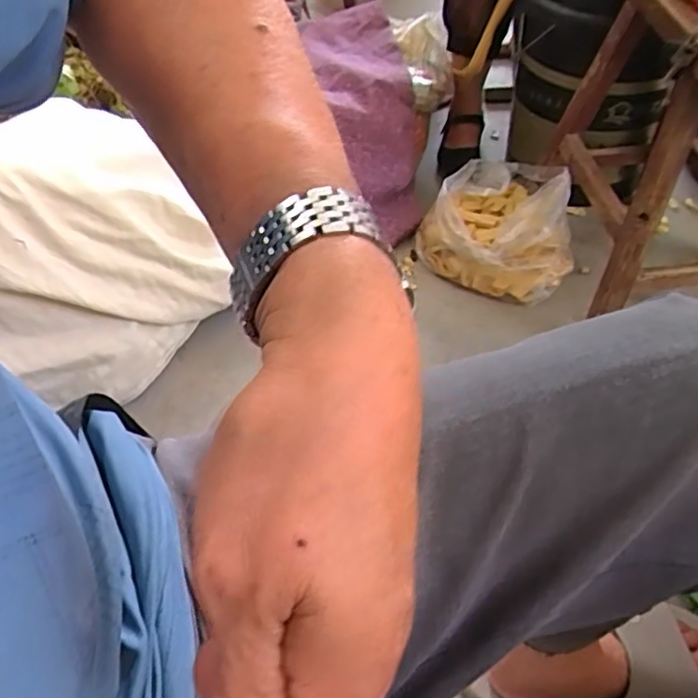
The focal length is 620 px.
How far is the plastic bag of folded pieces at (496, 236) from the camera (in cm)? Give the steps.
Edges: (414, 234), (570, 233)
Actual size ≈ 26.1 cm
Size in pixels = √((570 − 414)² + (234 − 233)²) = 156 px
Depth = focal length × actual size ÷ size in pixels = 620 × 26.1 ÷ 156 = 103.7 cm
